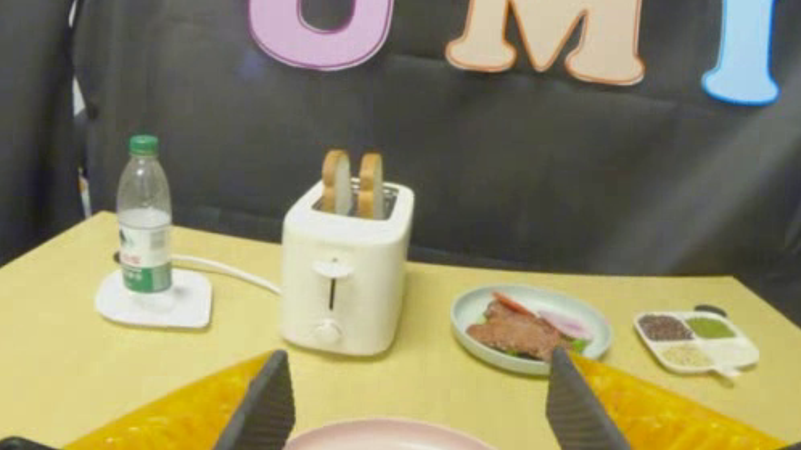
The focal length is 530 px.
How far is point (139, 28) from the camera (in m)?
0.847
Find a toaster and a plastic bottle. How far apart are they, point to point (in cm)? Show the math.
Toaster: pixel (341, 249), depth ≈ 49.4 cm
Plastic bottle: pixel (142, 185), depth ≈ 49.6 cm
Gap across the image ≈ 23.0 cm
Depth gap = 49.6 − 49.4 = 0.2 cm
Straight-line distance = √(gap across the image² + depth gap²) = √(23.0² + 0.2²) = 23.0 cm
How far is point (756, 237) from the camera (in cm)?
90.1
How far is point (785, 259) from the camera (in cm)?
91.4
